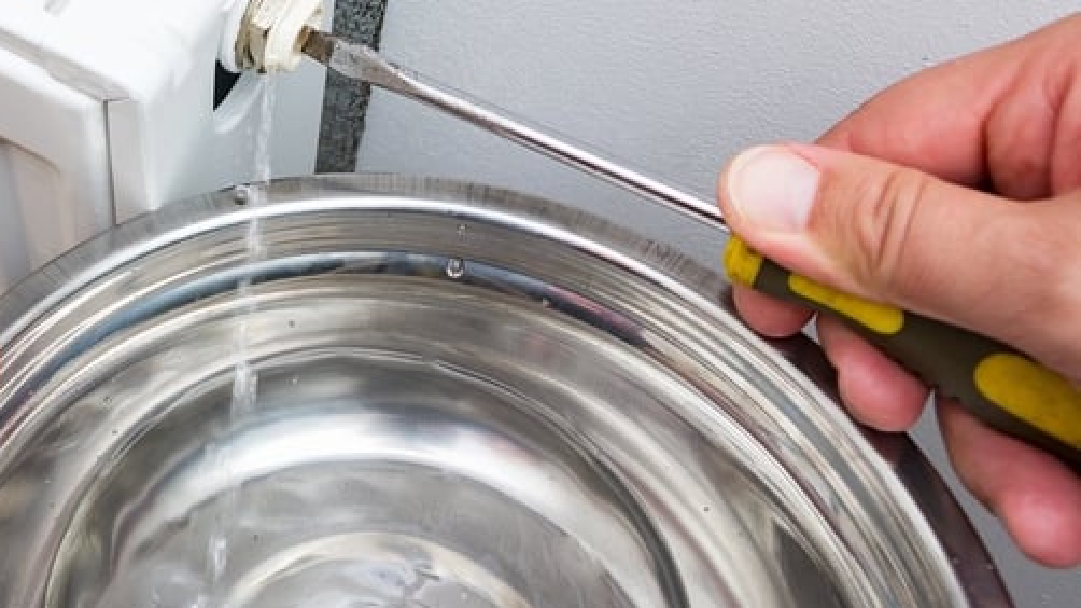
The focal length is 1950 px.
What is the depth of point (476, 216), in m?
0.424
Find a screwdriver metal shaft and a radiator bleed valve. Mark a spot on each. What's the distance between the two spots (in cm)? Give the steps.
Screwdriver metal shaft: pixel (498, 123), depth ≈ 41.8 cm
Radiator bleed valve: pixel (276, 24), depth ≈ 41.4 cm
Gap across the image ≈ 5.2 cm
Depth gap = 41.8 - 41.4 = 0.4 cm
Distance = √(gap across the image² + depth gap²) = √(5.2² + 0.4²) = 5.2 cm
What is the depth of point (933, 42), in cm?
45.1
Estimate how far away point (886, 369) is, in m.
0.395
